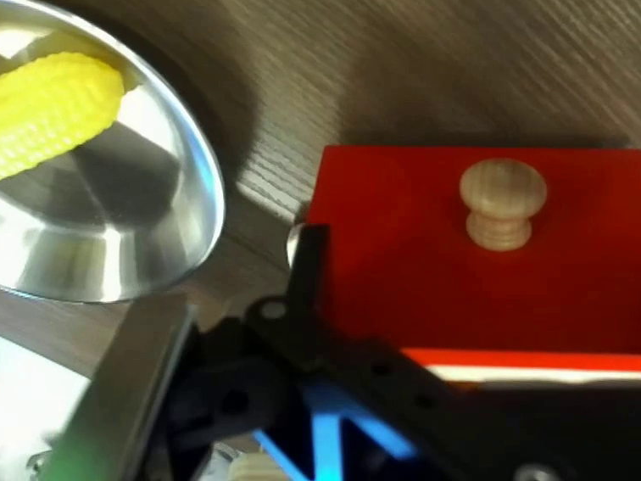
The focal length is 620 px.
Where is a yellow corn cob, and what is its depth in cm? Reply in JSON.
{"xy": [34, 113], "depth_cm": 20.3}
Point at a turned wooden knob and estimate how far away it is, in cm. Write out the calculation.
Location: (504, 191)
Opposite edges: (503, 159), (503, 250)
Apparent span = 250 - 159 = 91 px
Real span ≈ 2.7 cm
Depth = focal length * real span / apparent span = 620 * 2.7 / 91 = 18.4 cm
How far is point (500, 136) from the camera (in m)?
0.228
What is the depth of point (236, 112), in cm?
23.1
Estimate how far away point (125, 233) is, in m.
0.264
